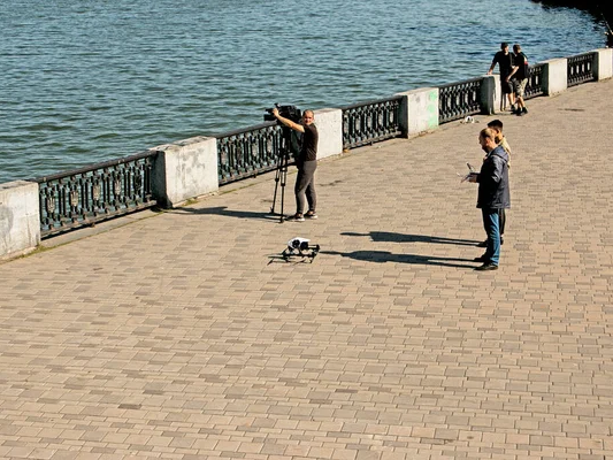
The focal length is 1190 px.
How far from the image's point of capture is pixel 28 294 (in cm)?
1173

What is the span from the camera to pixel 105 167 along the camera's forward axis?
1433 cm

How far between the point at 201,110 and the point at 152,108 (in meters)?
1.46

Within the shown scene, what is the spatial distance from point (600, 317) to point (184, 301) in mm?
3877

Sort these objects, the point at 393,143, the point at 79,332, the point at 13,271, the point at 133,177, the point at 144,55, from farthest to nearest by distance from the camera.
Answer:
the point at 144,55 → the point at 393,143 → the point at 133,177 → the point at 13,271 → the point at 79,332

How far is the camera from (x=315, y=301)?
11.3 metres

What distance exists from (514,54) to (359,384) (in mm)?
14301

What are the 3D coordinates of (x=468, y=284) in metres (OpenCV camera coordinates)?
(1.60, 0.54, 11.78)

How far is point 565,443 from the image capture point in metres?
8.06

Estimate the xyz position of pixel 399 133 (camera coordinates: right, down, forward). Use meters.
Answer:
(1.57, -1.62, 20.13)

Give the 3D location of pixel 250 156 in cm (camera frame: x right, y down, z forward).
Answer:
(-79, -103, 1678)

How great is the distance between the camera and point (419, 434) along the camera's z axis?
8305 mm

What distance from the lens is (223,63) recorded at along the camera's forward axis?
142ft

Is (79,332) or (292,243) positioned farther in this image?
(292,243)

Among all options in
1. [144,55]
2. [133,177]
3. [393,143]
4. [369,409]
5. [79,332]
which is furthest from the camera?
[144,55]

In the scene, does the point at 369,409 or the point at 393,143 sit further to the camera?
the point at 393,143

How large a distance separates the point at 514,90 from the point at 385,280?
37.7ft

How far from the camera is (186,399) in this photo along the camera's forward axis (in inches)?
356

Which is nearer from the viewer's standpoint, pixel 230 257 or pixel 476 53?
pixel 230 257

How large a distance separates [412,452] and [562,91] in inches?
728

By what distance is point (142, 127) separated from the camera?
31.3 metres

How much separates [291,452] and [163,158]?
7.51 m

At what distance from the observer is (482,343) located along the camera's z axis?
33.1ft
